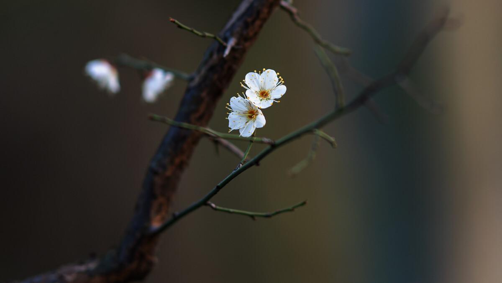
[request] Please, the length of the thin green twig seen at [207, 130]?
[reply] Around 6.8 centimeters.
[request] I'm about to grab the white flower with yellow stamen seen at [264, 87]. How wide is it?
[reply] Around 2.2 centimeters.
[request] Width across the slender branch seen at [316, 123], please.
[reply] Around 0.4 centimeters.
